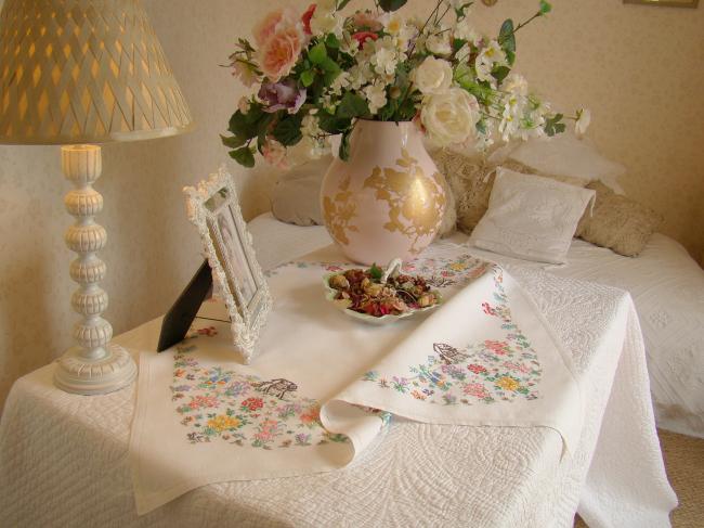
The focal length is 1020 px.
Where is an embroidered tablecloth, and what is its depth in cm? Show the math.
Pixel: (346, 381)
Opposite edges: (134, 426), (550, 335)
Span in pixels = √((550 − 134)² + (426 − 335)²) = 426 px
Actual span ≈ 68.5 cm
Distance = focal length × actual span / span in pixels = 1020 × 68.5 / 426 = 164.0 cm
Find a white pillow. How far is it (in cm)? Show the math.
Pixel: (563, 158)
Opposite edges: (498, 149), (625, 171)
Span in pixels = √((625 − 498)² + (171 − 149)²) = 129 px
Actual span ≈ 44.2 cm
Distance = focal length × actual span / span in pixels = 1020 × 44.2 / 129 = 349.5 cm
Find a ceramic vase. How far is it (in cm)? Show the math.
Pixel: (383, 194)
Opposite edges: (375, 261), (392, 123)
Span in pixels = √((392 − 375)² + (261 − 123)²) = 139 px
Actual span ≈ 27.0 cm
Distance = focal length × actual span / span in pixels = 1020 × 27.0 / 139 = 198.1 cm
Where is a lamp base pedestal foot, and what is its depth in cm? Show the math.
Pixel: (94, 371)
Opposite edges: (54, 376), (135, 366)
Span in pixels = √((135 − 54)² + (376 − 366)²) = 82 px
Actual span ≈ 12.9 cm
Distance = focal length × actual span / span in pixels = 1020 × 12.9 / 82 = 160.5 cm
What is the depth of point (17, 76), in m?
1.516
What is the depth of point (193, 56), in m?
2.636
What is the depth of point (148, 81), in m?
1.582
